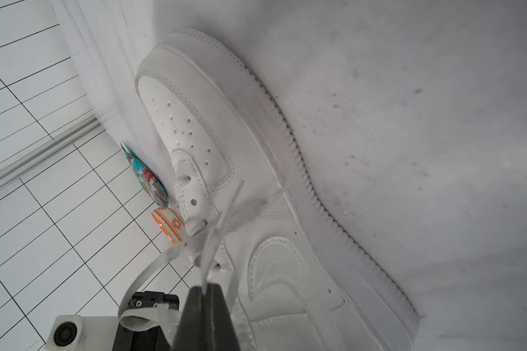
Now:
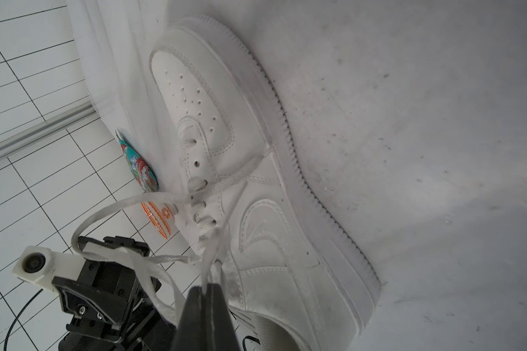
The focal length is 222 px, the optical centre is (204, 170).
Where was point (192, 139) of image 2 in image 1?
[185, 176]
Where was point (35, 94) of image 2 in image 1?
[39, 114]
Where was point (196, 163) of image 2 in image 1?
[193, 202]
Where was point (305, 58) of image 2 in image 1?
[312, 71]
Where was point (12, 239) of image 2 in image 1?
[30, 258]
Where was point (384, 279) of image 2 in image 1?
[422, 311]
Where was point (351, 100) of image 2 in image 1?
[372, 119]
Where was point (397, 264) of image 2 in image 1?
[438, 298]
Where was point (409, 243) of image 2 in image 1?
[454, 278]
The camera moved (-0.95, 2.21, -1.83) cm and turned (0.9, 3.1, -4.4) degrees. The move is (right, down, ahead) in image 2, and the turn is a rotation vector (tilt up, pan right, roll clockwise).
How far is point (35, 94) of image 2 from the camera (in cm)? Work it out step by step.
Same point in image 1: (39, 114)
Lens distortion: small
Without the rotation = (39, 114) rotated by (-0.9, -3.1, 4.4) degrees = (25, 102)
Disparity in x = 25 - 35 = -10 px
Pixels from centre = 25 - 204 = -179 px
Depth = (focal length * move right - pixels from centre * move ahead) / disparity = (222 * (-0.95) - (-179) * (-1.83)) / (-10) = (-210.9 - 327.57) / (-10) = -538.47 / (-10) = 53.8 cm
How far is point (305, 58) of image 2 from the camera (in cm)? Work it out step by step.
Same point in image 1: (312, 71)
Lens distortion: small, but non-square pixels can throw off triangulation
Estimated depth ~ 13.1 cm
